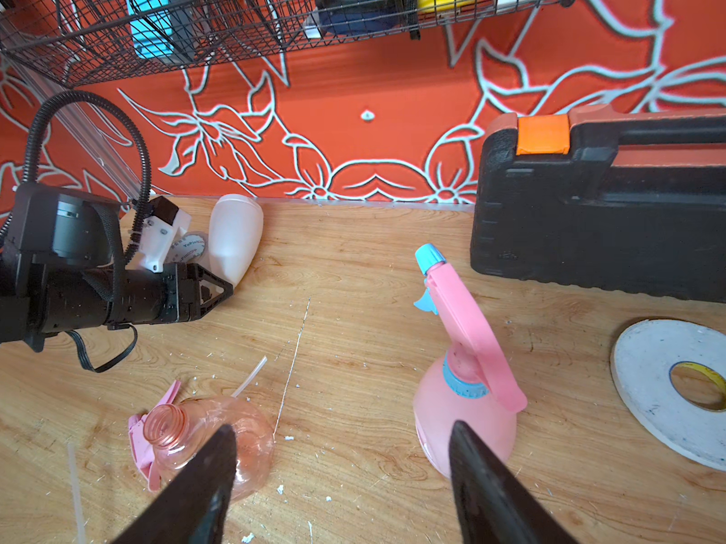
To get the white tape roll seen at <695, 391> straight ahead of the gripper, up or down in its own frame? down
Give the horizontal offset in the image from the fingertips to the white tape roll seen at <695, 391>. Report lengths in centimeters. right by 31.4
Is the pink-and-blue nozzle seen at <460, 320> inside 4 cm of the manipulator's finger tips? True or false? false
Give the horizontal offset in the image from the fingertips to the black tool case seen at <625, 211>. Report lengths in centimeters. right by 22.8
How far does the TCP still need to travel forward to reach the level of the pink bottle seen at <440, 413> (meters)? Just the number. 0.089
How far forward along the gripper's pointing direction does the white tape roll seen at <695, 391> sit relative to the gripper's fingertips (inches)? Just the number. 5.4
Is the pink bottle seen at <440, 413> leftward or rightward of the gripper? right
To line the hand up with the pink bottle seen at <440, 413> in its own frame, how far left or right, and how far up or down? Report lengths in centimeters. right by 6.7 / down by 9.7
